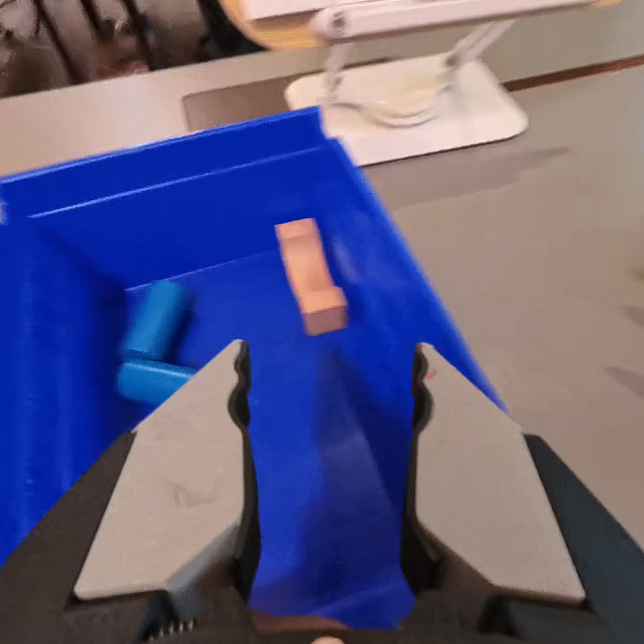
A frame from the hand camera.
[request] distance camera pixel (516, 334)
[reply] around 30.2cm
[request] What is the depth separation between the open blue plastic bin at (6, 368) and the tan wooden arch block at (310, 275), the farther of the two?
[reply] around 11.8cm
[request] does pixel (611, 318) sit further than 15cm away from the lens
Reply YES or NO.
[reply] YES
